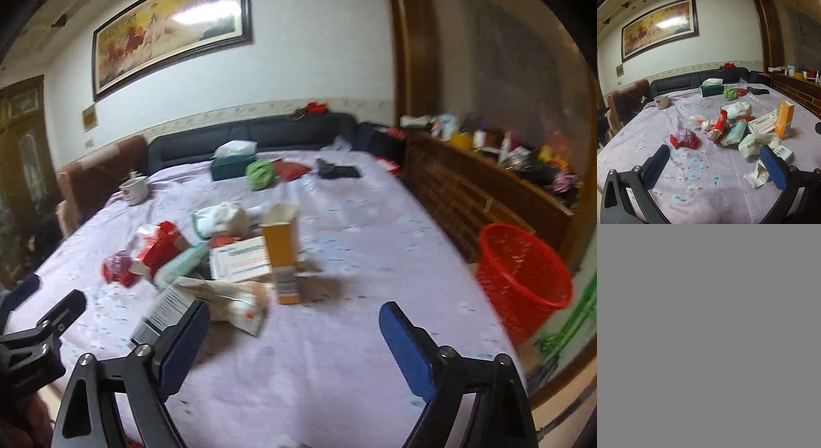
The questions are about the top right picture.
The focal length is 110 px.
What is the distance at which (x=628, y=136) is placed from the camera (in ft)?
1.081

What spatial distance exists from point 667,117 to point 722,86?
15.06 inches

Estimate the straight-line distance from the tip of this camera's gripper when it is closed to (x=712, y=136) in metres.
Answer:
0.101

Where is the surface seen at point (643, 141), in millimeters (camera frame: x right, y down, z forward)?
(-225, 97, 301)

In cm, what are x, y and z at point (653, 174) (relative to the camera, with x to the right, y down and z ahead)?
(-4.7, 5.0, 6.7)

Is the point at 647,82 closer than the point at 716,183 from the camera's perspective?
No

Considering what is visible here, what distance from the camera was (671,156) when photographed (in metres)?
0.238

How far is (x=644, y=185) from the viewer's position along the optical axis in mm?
50

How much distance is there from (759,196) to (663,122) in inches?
16.23

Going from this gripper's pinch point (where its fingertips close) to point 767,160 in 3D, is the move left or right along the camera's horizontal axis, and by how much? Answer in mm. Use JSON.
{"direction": "right", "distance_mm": 49}

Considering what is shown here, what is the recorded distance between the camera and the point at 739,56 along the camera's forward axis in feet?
5.577

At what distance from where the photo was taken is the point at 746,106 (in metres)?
0.321

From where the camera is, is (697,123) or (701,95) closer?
(697,123)

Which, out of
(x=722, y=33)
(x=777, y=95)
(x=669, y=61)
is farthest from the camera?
(x=669, y=61)

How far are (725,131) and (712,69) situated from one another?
1700 millimetres

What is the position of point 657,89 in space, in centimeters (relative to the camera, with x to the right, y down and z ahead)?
(-95.1, -42.3, 174.8)

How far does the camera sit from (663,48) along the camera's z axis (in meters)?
1.677

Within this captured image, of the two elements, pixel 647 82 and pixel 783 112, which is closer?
pixel 783 112

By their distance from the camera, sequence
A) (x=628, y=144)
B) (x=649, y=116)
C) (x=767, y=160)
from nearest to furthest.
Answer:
(x=767, y=160), (x=628, y=144), (x=649, y=116)

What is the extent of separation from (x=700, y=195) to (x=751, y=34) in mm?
2254

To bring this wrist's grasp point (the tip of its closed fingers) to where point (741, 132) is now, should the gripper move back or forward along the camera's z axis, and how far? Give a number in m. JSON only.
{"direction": "forward", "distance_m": 0.105}

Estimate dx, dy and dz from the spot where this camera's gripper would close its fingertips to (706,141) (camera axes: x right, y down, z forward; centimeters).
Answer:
(-1.6, 4.2, 15.3)

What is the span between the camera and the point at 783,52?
111.5 cm

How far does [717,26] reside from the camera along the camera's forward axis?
1470mm

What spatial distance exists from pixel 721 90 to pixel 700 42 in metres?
1.510

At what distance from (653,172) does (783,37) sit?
6.150 ft

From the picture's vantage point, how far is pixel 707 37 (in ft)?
5.191
